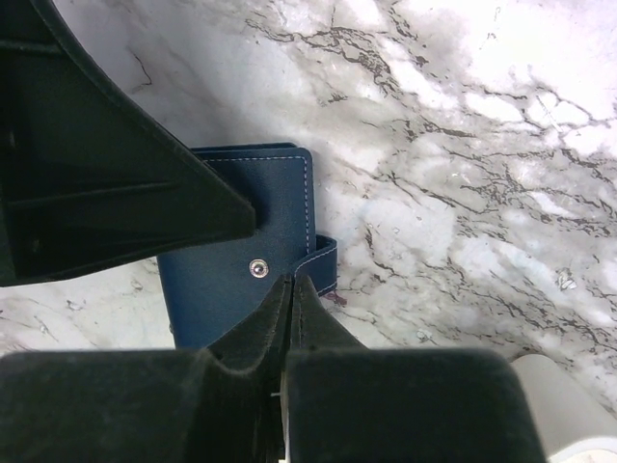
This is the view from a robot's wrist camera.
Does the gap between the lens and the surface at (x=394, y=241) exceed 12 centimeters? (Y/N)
Y.
